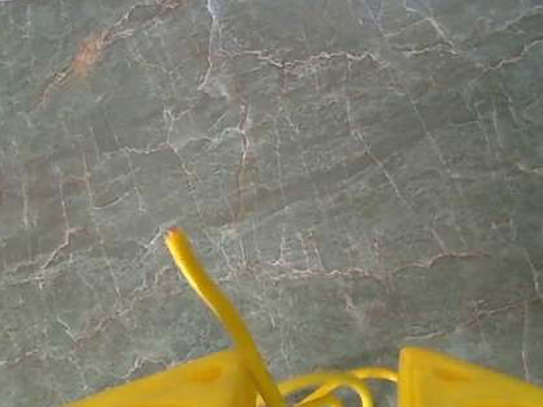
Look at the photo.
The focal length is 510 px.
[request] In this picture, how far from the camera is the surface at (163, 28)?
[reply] 19.8 cm
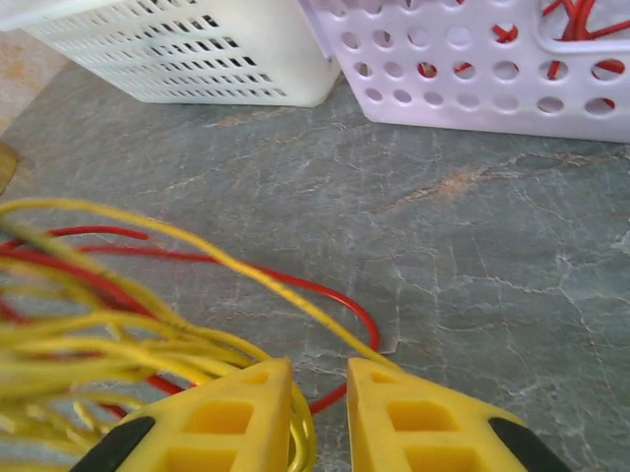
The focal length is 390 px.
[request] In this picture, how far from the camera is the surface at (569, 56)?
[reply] 11.9 cm
